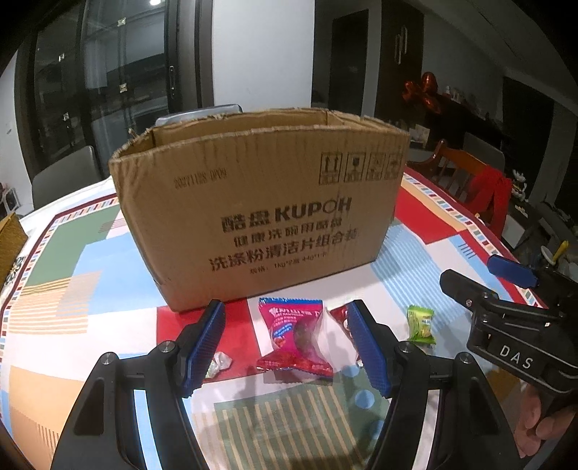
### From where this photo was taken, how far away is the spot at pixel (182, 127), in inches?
8.1 in

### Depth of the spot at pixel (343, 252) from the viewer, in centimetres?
21.1 cm

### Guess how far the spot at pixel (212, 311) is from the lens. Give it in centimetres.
10.1 cm

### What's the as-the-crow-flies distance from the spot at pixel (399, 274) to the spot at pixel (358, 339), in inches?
6.7 in

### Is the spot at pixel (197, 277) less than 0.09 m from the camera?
No

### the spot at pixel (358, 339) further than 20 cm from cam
No

